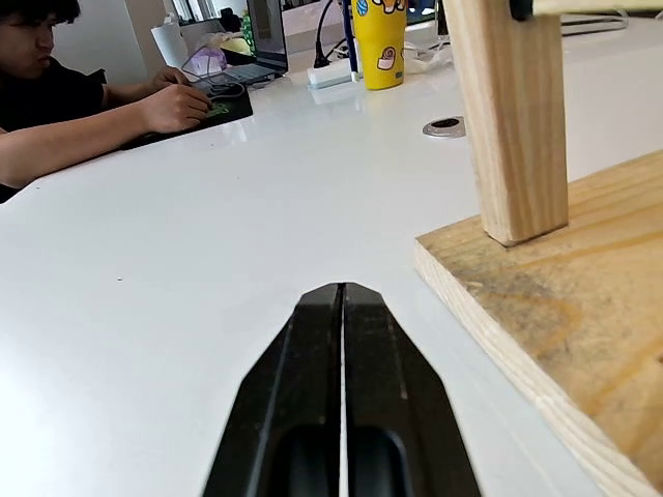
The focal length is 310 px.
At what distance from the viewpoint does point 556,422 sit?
10.4 cm

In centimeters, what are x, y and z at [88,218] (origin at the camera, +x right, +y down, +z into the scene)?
(-27.1, -5.7, 34.1)

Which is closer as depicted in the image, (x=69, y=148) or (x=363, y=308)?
(x=363, y=308)

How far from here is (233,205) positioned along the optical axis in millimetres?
298

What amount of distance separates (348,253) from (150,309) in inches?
5.28

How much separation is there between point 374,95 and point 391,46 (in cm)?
7.8

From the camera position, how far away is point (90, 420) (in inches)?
5.92

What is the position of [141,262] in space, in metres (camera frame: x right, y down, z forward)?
(-0.158, -0.007, 0.252)

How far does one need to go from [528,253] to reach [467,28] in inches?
3.65

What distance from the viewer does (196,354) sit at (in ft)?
0.552

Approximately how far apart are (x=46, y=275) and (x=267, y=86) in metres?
0.670

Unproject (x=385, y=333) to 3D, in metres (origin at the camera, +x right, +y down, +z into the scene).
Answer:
(0.011, 0.014, 0.070)

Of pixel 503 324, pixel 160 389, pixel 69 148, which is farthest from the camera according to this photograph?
pixel 69 148

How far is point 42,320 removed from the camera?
0.218 meters

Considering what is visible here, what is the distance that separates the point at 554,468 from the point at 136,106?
2.328 feet

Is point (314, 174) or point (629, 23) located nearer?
point (314, 174)

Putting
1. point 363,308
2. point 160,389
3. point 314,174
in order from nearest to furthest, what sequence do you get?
1. point 363,308
2. point 160,389
3. point 314,174

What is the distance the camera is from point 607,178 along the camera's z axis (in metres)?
0.176

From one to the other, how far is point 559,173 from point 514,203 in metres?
0.024

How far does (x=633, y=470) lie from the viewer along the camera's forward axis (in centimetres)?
7.7

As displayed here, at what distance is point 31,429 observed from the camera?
0.152 m

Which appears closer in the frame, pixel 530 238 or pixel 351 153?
pixel 530 238

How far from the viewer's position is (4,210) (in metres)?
0.425
